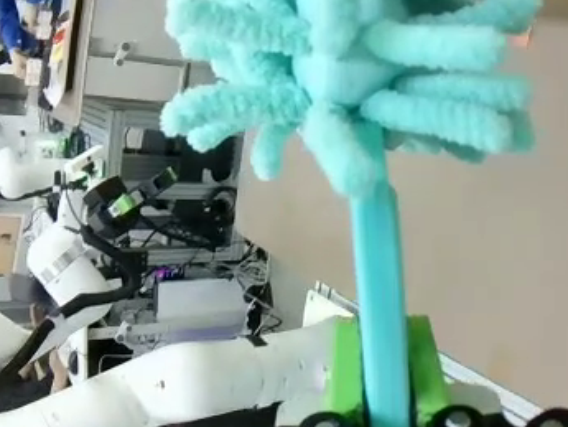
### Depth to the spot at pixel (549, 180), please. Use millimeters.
around 547 millimeters

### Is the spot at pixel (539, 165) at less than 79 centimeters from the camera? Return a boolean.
true

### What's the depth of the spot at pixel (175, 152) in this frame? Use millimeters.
around 2749 millimeters

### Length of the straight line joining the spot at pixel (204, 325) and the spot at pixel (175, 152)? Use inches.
around 32.3 inches

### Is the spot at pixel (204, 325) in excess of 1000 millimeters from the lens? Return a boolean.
true

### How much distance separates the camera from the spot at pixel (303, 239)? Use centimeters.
around 89.3 centimeters

